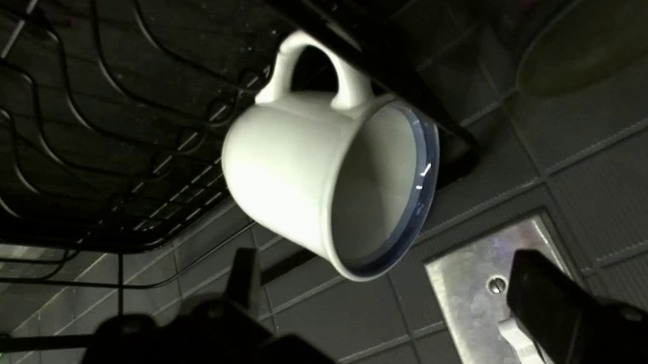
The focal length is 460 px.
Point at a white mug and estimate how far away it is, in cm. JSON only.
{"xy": [332, 155], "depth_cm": 19.3}
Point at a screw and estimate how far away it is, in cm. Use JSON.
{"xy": [495, 285], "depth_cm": 22.8}
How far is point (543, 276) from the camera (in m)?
0.138
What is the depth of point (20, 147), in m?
0.257
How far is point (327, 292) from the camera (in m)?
0.301
